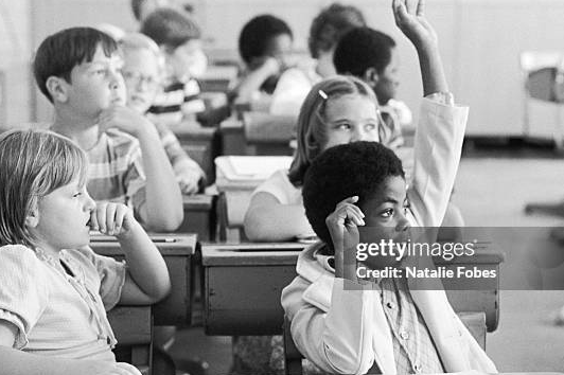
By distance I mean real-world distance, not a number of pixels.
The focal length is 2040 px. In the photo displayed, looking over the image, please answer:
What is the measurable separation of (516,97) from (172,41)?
21.5 feet

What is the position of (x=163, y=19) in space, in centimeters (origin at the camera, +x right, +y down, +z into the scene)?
(-65, -92, 1121)

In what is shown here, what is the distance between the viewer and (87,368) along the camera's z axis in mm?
2908

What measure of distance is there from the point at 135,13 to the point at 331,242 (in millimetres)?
10446

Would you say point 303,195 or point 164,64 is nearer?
point 303,195

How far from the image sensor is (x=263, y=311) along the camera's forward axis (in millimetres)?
4070

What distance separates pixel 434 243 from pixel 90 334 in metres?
0.82

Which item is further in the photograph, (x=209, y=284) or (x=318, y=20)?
(x=318, y=20)

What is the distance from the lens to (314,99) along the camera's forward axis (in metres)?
4.75

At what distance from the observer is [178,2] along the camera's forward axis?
1699 centimetres

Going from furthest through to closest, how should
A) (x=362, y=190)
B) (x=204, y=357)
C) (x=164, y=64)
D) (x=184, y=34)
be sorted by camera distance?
(x=184, y=34)
(x=164, y=64)
(x=204, y=357)
(x=362, y=190)

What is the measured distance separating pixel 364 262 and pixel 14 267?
574 mm

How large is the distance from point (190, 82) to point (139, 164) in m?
5.14

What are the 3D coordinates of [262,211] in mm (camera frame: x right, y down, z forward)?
(-44, 54, 4600)

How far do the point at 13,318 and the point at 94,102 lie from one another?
2073mm

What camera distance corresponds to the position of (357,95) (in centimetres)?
469

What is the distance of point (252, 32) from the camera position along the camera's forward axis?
11.6 meters

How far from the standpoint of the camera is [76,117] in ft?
16.7

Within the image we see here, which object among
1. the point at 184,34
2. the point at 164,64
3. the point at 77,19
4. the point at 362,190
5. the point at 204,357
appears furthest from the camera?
the point at 77,19

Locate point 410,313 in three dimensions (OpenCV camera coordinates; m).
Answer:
(0.23, 0.22, 3.58)

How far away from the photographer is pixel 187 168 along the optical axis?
592 centimetres

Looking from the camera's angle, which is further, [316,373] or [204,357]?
[204,357]

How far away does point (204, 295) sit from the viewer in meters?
4.06
